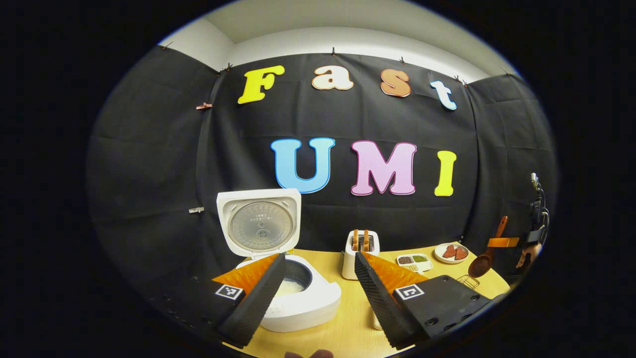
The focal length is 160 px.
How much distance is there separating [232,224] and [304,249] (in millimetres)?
551

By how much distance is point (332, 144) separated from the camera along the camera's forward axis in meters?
0.761

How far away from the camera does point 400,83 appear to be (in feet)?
2.244

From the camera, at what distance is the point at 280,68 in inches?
29.27

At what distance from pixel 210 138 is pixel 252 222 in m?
0.760

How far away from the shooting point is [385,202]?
75.4 cm

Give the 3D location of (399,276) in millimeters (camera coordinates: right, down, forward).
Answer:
(58, 77, 83)

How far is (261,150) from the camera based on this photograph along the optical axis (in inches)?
31.38

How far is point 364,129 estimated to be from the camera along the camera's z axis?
73.8 centimetres

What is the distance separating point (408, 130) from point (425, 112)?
0.664ft

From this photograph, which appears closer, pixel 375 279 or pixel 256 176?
pixel 375 279

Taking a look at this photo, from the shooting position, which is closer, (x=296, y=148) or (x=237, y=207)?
(x=237, y=207)

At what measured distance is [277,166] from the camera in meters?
0.795

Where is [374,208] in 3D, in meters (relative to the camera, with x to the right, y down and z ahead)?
(0.285, 0.157, 0.763)

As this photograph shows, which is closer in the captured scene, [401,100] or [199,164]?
[401,100]

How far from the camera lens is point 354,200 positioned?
0.771m

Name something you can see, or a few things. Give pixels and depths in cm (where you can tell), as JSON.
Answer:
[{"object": "white toaster", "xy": [351, 262], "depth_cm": 48.7}, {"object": "small wire holder", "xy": [467, 282]}, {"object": "spoon", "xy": [481, 264]}, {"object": "pot", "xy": [290, 286], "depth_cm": 41.7}, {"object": "small compartment dish", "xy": [415, 261], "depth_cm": 52.6}, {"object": "white rice cooker", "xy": [302, 303]}]

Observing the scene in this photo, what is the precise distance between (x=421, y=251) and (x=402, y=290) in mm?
826
